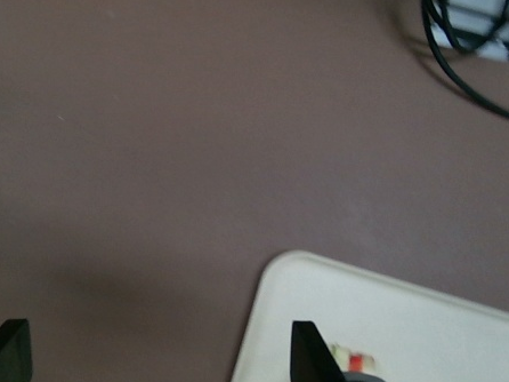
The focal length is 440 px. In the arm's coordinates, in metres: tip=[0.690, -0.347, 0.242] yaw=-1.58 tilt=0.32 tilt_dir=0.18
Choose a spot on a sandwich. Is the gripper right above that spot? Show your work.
Sandwich: pixel (356, 361)
Spot straight below the gripper: (199, 281)
Gap right in the image ≈ 0.136 m
Gap up in the image ≈ -0.071 m
Image right, in the arm's axes = (cos(yaw), sin(yaw)) = (cos(-1.58), sin(-1.58)) = (-0.009, -1.000)
Image up, in the arm's axes = (-sin(yaw), cos(yaw)) = (1.000, -0.009)
Move = gap right × image right + gap up × image up = 0.136 × (-0.009, -1.000) + (-0.071) × (1.000, -0.009) = (-0.072, -0.135) m
Goal = tip + move = (0.690, -0.347) + (-0.072, -0.135) = (0.618, -0.482) m
Length of the move = √((-0.072)² + (-0.135)²) = 0.153 m
Lined up (within 0.02 m)? 0.153 ≥ 0.02, so no
